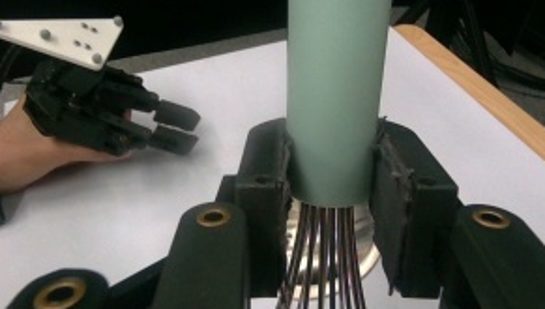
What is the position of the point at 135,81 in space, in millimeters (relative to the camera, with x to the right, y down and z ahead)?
(-124, -67, 373)

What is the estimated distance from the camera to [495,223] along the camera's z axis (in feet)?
0.23

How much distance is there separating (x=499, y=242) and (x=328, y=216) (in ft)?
0.16

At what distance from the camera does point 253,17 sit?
1347 millimetres

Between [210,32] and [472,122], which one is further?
[210,32]

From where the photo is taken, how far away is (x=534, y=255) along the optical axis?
6.1cm

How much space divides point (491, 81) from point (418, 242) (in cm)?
148.6

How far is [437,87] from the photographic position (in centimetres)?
46.9

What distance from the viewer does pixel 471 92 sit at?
0.48 metres

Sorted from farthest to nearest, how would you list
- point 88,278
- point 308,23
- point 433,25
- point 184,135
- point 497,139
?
point 433,25 → point 497,139 → point 184,135 → point 308,23 → point 88,278

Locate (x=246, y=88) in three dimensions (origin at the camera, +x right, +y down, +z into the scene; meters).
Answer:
(-0.030, -0.077, 0.477)

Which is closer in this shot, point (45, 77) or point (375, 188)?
point (375, 188)

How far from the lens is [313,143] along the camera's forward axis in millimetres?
96

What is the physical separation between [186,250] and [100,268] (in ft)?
0.99

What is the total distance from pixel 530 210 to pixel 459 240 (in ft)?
1.13

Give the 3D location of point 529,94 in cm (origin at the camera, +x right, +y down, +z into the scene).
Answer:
(91.5, -21.4, 139.9)

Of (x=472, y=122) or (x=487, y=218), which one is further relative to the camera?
(x=472, y=122)

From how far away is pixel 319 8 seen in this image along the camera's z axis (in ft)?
0.28

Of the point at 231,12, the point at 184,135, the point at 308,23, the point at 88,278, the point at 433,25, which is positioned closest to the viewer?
the point at 88,278

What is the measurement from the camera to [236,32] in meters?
1.36

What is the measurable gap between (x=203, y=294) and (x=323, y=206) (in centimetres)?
5.1

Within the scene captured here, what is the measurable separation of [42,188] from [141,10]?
0.93 m

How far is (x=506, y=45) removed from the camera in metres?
1.36
